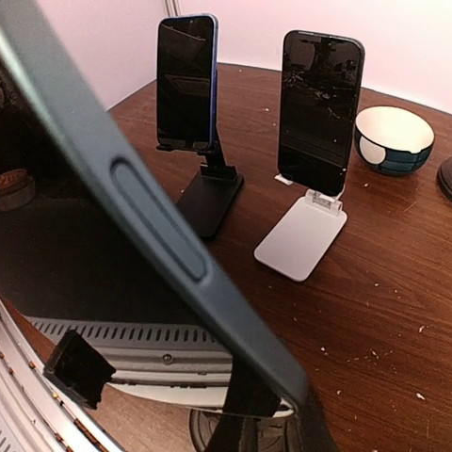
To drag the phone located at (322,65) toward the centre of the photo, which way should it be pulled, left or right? left
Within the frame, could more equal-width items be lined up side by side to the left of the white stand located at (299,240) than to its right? yes
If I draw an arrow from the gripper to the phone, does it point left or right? right
